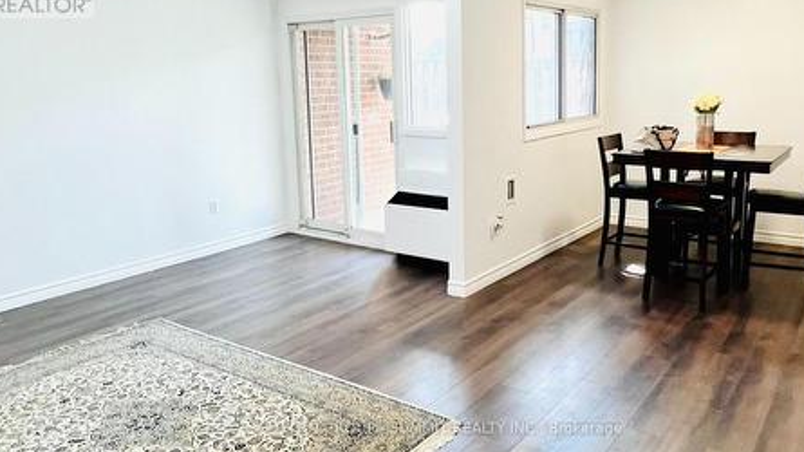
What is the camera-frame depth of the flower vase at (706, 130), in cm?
489.5
